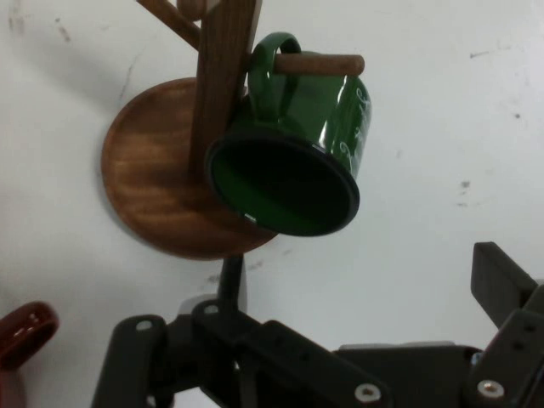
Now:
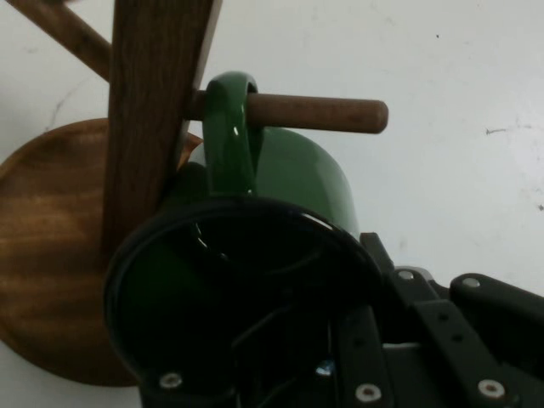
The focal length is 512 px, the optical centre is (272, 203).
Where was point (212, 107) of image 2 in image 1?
[256, 62]
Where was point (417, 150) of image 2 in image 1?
[412, 79]
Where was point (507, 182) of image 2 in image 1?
[489, 97]
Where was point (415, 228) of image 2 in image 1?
[411, 140]
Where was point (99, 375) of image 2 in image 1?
[194, 248]
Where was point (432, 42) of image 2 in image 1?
out of view
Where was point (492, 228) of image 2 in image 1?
[476, 134]
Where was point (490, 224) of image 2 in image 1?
[473, 132]
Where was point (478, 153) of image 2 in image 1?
[464, 75]
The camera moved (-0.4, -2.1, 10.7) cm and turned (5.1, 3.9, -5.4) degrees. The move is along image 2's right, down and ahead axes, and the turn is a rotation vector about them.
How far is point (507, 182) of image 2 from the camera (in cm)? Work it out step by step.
In image 1: (489, 97)
Lens distortion: small
Without the rotation = (489, 97) rotated by (-5.1, -3.9, 5.4) degrees = (453, 164)
Disparity in x = 453 - 507 = -54 px
Pixels from centre = 453 - 272 = 181 px
Depth = (focal length × move right - pixels from centre × move ahead) / disparity = (512 × (-0.4) - 181 × 10.7) / (-54) = (-204.8 - 1936.7) / (-54) = -2141.5 / (-54) = 39.7 cm
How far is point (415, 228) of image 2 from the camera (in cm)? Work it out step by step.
In image 1: (411, 140)
Lens distortion: small
Without the rotation = (411, 140) rotated by (-5.1, -3.9, 5.4) degrees = (377, 198)
Disparity in x = 377 - 415 = -38 px
Pixels from centre = 377 - 272 = 105 px
Depth = (focal length × move right - pixels from centre × move ahead) / disparity = (512 × (-0.4) - 105 × 10.7) / (-38) = (-204.8 - 1123.5) / (-38) = -1328.3 / (-38) = 35.0 cm
